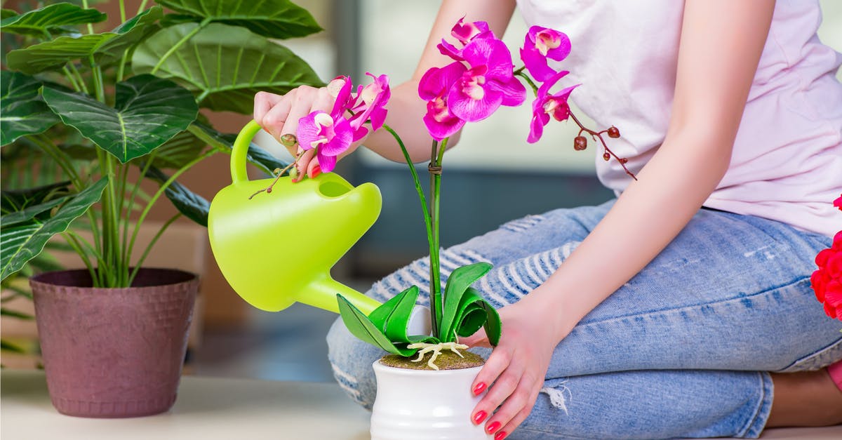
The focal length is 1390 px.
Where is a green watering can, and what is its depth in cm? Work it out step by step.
Position in the image: (290, 237)
Edge pixels: (215, 196), (426, 311)
Size in the image = √((426 − 215)² + (311 − 196)²) = 240 px
Actual size ≈ 27.0 cm
Depth = focal length × actual size ÷ size in the image = 1390 × 27.0 ÷ 240 = 156.4 cm
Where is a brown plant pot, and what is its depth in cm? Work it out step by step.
Position in the image: (114, 340)
Edge pixels: (43, 355), (189, 325)
Size in the image = √((189 − 43)² + (355 − 325)²) = 149 px
Actual size ≈ 20.9 cm
Depth = focal length × actual size ÷ size in the image = 1390 × 20.9 ÷ 149 = 195.0 cm
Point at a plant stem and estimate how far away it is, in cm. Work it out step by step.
Position in the image: (425, 217)
Edge pixels: (390, 126), (437, 332)
Size in the image = √((437 − 390)² + (332 − 126)²) = 211 px
Actual size ≈ 22.7 cm
Depth = focal length × actual size ÷ size in the image = 1390 × 22.7 ÷ 211 = 149.5 cm
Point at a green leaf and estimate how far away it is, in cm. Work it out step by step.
Position in the image: (222, 65)
Edge pixels: (135, 50), (320, 80)
Size in the image = √((320 − 135)² + (80 − 50)²) = 187 px
Actual size ≈ 28.7 cm
Depth = focal length × actual size ÷ size in the image = 1390 × 28.7 ÷ 187 = 213.3 cm
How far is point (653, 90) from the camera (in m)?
1.965
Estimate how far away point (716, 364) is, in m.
1.802
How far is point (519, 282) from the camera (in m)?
1.859
